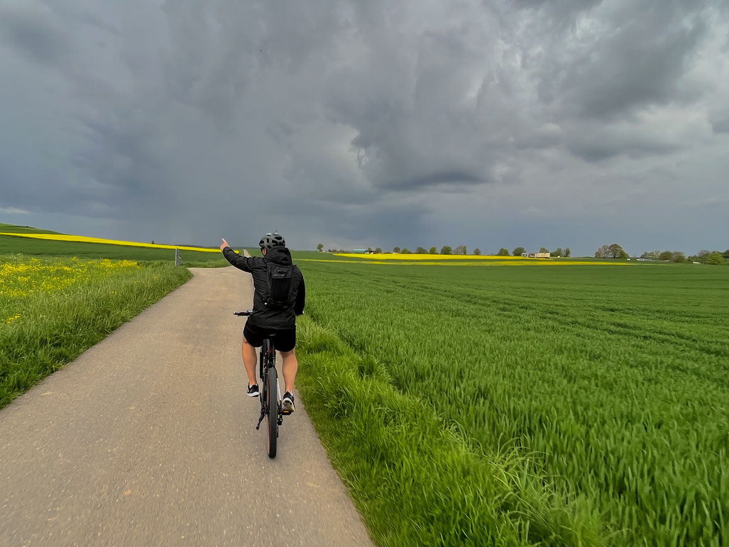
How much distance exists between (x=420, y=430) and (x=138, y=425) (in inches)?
117

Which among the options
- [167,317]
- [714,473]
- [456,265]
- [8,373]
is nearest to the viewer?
[714,473]

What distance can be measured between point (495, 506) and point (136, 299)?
36.5ft

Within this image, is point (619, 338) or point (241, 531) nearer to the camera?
point (241, 531)

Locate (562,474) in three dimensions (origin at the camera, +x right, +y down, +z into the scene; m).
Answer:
(1.55, 1.66, 3.56)

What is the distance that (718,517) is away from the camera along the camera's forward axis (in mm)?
3164

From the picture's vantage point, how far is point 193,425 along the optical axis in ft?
13.5

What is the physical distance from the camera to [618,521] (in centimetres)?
294

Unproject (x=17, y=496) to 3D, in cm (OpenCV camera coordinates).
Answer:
(-273, 175, 266)

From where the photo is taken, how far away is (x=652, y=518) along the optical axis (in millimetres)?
2996

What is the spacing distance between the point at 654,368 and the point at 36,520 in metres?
9.20

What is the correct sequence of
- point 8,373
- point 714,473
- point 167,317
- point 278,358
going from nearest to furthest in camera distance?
point 714,473
point 8,373
point 278,358
point 167,317

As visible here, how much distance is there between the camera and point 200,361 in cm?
641

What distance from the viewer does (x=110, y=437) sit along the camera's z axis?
3617 millimetres

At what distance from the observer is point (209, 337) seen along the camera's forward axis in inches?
317

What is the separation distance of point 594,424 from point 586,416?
322 millimetres

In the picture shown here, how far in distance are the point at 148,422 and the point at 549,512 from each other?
3.78 metres

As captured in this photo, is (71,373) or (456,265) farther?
(456,265)

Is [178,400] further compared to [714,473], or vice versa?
[178,400]

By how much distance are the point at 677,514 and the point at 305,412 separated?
3468mm

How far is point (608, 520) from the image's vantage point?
118 inches

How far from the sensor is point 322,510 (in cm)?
304

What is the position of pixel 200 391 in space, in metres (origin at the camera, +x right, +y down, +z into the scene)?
(-2.31, 1.64, 5.11)
